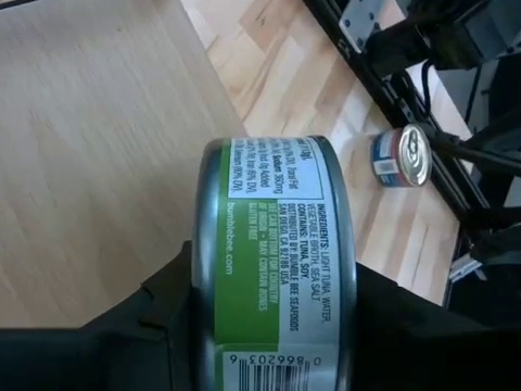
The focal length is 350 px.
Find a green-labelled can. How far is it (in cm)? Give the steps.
Location: (275, 259)
Edges: (193, 263), (354, 263)
Apparent size = 354 - 193 = 161 px
Real size ≈ 3.4 cm
Depth = focal length * real size / apparent size = 350 * 3.4 / 161 = 7.4 cm
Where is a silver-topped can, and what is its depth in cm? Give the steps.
Location: (402, 159)
Edges: (401, 129), (401, 186)
Apparent size = 186 - 129 = 57 px
Real size ≈ 7.5 cm
Depth = focal length * real size / apparent size = 350 * 7.5 / 57 = 46.1 cm
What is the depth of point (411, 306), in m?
0.065
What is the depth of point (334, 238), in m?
0.075
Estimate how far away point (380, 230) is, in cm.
48.8
